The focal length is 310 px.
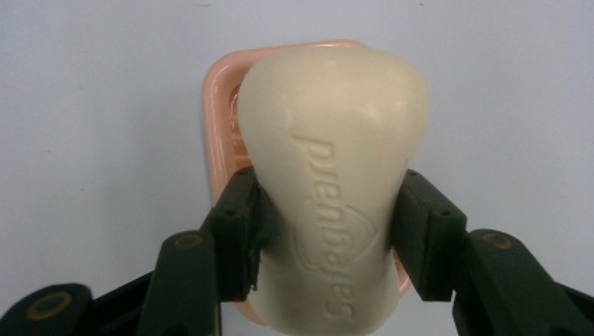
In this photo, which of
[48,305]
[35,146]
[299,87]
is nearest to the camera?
[48,305]

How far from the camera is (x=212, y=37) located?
0.543ft

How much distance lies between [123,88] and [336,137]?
138 mm

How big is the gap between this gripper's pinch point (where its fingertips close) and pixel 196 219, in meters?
0.083

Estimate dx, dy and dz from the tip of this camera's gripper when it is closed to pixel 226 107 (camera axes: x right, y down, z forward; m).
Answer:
(-0.039, -0.032, 0.018)

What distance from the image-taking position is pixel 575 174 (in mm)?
179

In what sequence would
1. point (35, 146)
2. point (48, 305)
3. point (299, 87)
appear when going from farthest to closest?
1. point (35, 146)
2. point (299, 87)
3. point (48, 305)

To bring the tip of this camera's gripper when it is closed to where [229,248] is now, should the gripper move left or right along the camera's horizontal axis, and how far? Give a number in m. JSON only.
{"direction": "left", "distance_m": 0.025}

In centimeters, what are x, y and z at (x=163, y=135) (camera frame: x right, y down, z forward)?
(-7.1, -1.7, 16.3)

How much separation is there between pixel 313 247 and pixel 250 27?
0.133 meters

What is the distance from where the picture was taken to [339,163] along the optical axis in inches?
3.07

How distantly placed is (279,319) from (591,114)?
21.5cm

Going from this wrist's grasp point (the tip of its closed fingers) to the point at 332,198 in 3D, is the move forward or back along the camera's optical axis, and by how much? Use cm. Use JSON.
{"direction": "back", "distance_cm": 3.2}

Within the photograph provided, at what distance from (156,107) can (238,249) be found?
0.399ft

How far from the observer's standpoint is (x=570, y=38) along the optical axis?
0.180 metres

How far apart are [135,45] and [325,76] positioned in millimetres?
135

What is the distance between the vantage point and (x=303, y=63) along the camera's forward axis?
0.079 metres

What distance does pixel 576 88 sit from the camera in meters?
0.179

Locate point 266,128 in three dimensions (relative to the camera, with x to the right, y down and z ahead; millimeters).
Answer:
(-8, -10, 79)

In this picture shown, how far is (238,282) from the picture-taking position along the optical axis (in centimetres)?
7.3

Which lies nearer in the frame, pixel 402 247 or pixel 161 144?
pixel 402 247

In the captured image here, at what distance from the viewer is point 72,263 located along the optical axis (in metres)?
0.159

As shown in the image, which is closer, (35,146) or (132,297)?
(132,297)

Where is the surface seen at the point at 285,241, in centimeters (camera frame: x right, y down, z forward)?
(-0.3, 2.1, 8.6)

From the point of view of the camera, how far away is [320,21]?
0.169 metres

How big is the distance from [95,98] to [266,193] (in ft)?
0.428

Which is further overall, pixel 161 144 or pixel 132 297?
pixel 161 144
